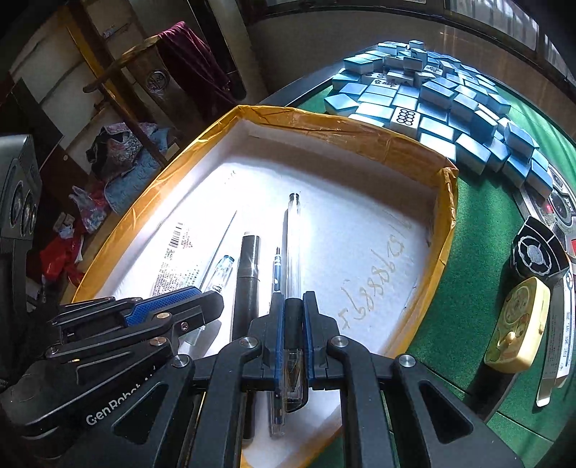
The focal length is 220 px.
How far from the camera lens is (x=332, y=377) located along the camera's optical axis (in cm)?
6.5

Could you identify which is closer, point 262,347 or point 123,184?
point 262,347

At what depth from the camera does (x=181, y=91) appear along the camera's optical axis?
65.0cm

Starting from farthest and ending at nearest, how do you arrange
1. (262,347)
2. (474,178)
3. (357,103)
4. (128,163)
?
(128,163) > (357,103) > (474,178) > (262,347)

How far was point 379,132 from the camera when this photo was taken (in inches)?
5.63

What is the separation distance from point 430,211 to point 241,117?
209mm

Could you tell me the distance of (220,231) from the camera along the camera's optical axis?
18.0cm

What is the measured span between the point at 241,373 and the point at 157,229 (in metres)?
0.191

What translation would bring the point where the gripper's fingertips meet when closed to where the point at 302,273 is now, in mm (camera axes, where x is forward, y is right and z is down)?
(19, 8, -16)

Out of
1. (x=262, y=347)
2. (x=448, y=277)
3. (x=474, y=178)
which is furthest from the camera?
(x=474, y=178)

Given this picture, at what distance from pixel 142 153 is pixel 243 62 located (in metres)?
0.968

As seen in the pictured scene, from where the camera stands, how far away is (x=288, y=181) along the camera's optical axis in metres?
0.189

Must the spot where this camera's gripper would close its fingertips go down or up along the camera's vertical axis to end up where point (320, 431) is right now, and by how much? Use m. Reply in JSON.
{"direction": "down", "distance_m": 0.077}

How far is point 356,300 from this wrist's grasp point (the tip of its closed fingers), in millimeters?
42

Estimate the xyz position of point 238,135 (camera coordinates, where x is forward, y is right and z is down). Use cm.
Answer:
(22.6, -5.7, -12.2)

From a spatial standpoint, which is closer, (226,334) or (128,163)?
(226,334)

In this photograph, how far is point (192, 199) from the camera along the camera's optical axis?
0.681 feet

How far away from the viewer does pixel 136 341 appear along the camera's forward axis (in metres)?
0.066

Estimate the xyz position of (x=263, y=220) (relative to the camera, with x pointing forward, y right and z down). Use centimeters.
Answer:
(17.6, -2.1, -1.8)

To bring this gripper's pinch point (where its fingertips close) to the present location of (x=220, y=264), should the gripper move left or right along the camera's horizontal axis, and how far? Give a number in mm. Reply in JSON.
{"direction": "left", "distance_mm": 53}

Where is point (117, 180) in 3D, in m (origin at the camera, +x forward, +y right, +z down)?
(1.022, -1.056, -0.385)

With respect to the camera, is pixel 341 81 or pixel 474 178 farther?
pixel 341 81

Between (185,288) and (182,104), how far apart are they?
880mm

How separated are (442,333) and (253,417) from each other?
0.135 metres

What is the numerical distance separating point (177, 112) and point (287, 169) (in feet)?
2.612

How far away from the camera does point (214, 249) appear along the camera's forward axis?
6.81 inches

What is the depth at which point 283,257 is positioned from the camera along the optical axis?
15.4cm
